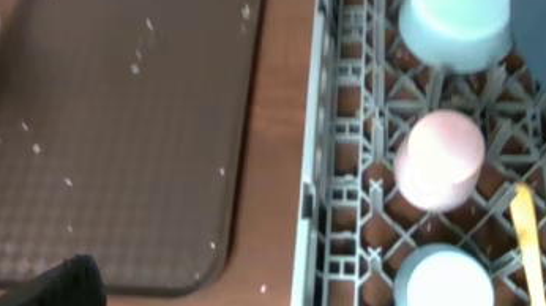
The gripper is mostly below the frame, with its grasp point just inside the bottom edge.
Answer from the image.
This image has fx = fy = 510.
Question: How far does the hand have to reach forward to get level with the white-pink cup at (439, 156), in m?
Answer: ~0.258 meters

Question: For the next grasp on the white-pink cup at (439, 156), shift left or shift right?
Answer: Right

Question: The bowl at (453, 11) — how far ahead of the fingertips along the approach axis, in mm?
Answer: ~388 millimeters

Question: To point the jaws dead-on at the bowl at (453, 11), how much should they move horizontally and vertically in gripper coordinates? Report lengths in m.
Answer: Right 0.095 meters / down 0.041 meters

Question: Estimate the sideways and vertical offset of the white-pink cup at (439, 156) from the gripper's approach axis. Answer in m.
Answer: Right 0.067 meters / down 0.117 meters

